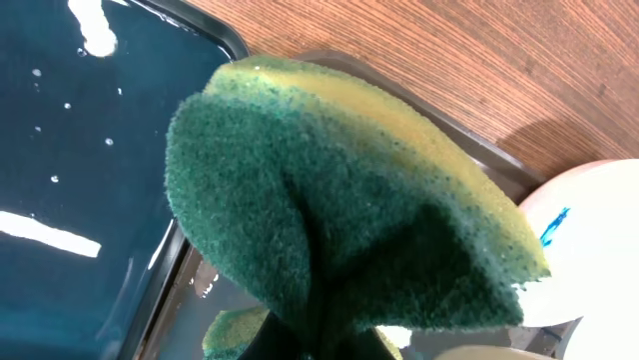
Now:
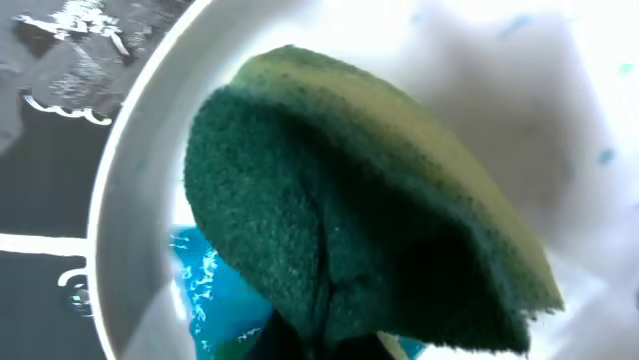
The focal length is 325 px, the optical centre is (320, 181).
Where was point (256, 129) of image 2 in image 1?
moved
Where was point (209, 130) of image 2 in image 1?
moved
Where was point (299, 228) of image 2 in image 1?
moved
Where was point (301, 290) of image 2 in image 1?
moved
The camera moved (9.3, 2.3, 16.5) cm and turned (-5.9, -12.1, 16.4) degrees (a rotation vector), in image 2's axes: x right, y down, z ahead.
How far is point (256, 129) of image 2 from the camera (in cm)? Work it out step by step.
Match in image 1: it moved, so can't triangulate
Estimated depth ≈ 7.2 cm
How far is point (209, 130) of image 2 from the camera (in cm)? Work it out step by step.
Match in image 1: it moved, so can't triangulate
Estimated depth ≈ 7.6 cm
